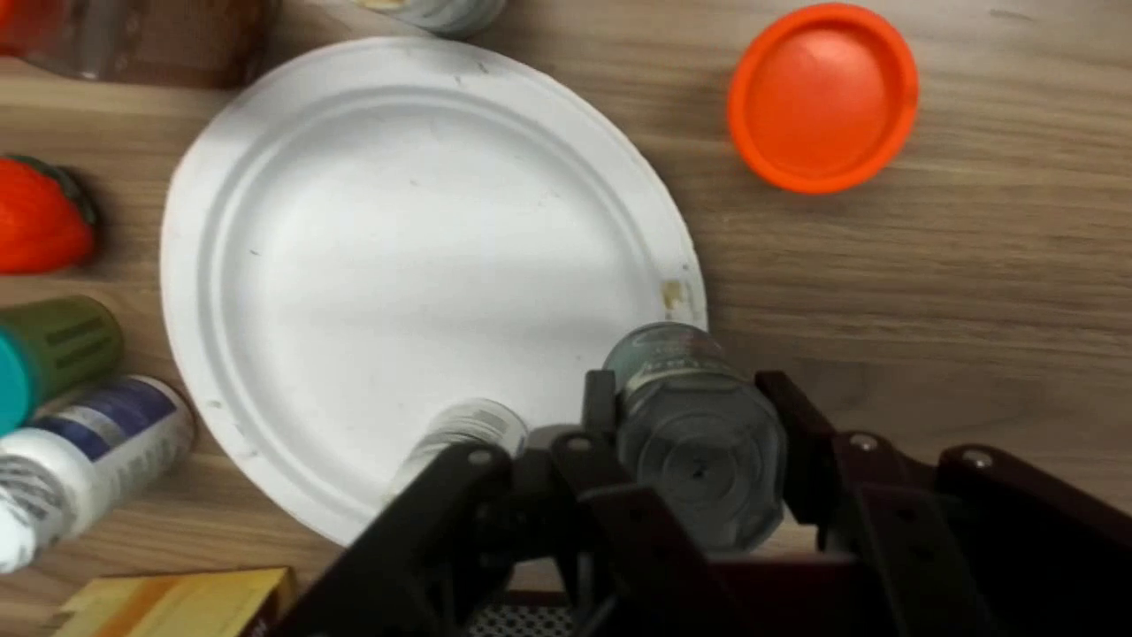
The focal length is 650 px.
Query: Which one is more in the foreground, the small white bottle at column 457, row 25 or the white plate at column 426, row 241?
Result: The small white bottle
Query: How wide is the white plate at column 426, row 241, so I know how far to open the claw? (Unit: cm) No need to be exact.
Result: 15 cm
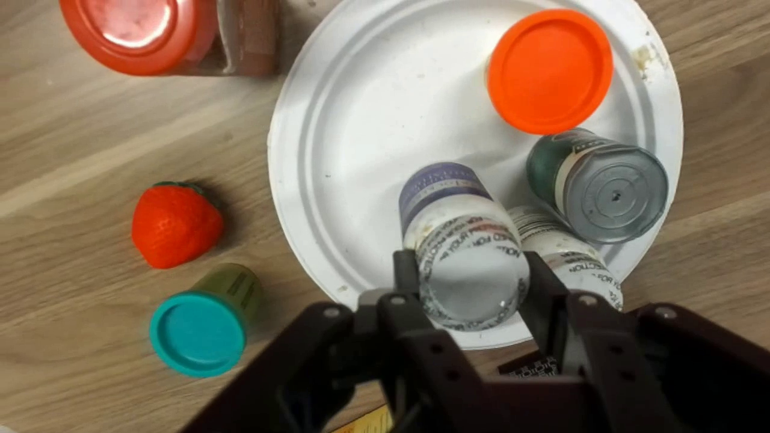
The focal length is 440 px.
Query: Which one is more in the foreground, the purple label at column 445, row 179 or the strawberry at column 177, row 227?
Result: The purple label
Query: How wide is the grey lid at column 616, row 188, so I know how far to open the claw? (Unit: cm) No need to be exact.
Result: 5 cm
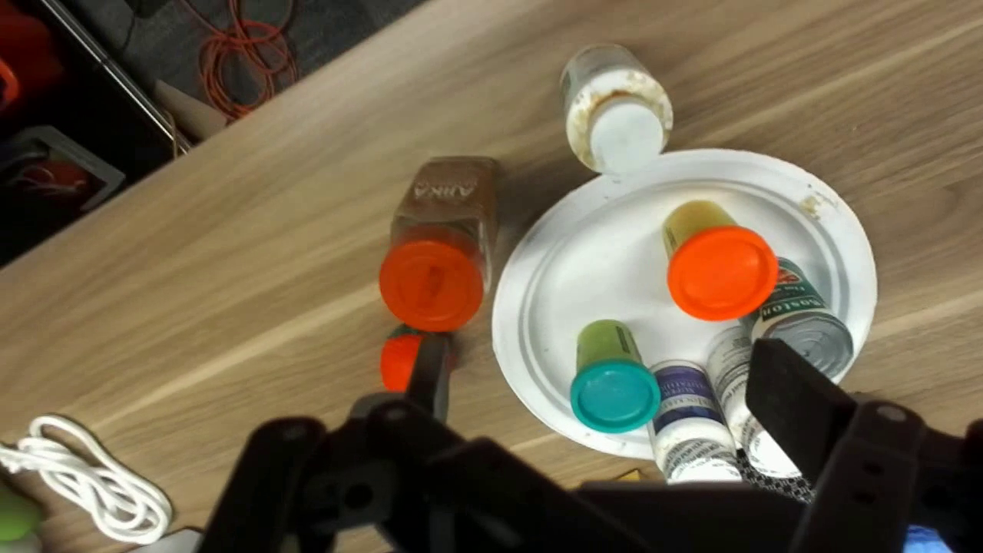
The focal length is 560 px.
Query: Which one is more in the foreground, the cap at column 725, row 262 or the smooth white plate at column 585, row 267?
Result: The cap
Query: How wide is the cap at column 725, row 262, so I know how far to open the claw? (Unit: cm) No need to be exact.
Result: 5 cm
